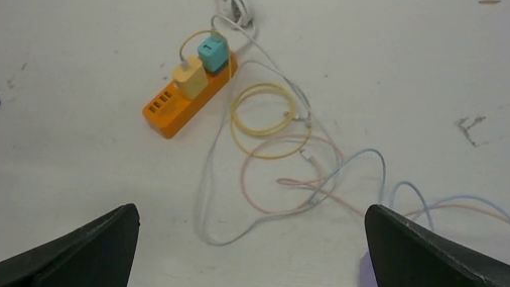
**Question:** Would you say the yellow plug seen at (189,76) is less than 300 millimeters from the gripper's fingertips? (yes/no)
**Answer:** No.

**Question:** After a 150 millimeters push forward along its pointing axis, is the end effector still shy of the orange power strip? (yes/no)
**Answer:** Yes.

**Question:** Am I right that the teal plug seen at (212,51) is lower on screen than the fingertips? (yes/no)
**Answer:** No.

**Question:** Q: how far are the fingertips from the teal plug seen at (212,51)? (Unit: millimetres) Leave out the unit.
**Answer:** 421

